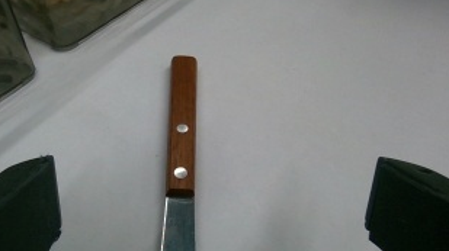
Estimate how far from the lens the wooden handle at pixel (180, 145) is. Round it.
Judging by eye, the wooden handle at pixel (180, 145) is 6 inches from the camera.
